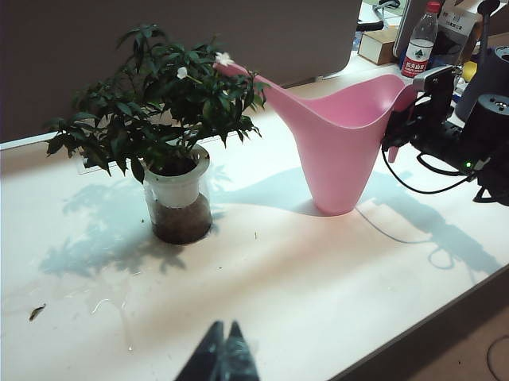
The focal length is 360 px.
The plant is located 371mm from the end effector's fingertips.
